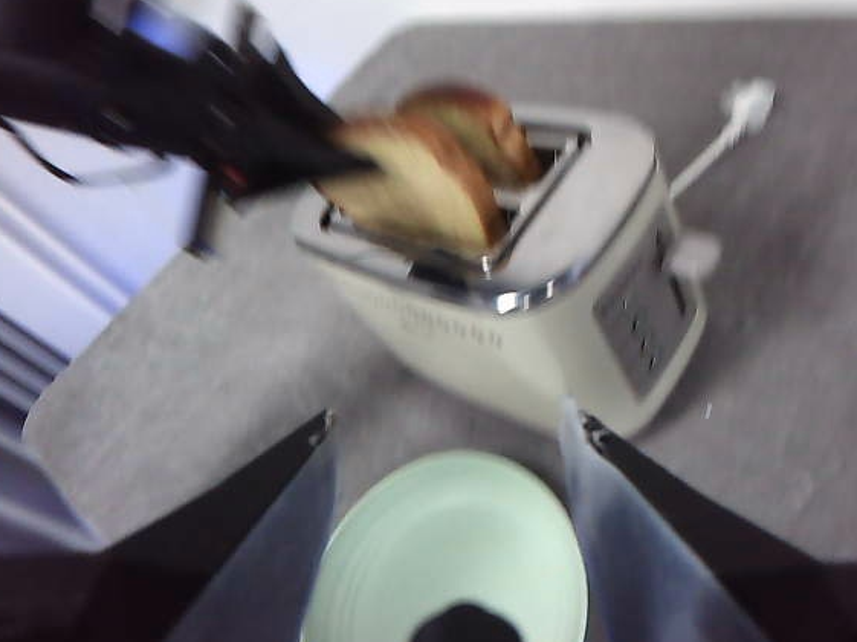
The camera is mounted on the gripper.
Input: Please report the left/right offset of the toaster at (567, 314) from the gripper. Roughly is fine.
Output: That's 6cm to the right.
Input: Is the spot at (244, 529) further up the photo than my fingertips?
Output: No.
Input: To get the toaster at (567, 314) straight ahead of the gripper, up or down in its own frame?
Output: Go down.
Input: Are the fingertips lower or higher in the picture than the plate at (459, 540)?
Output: In the picture, the fingertips appear higher than the plate at (459, 540).
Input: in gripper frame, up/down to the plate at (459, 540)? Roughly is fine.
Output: You need 27cm down.
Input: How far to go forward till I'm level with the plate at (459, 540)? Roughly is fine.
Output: 27cm along the approach axis.
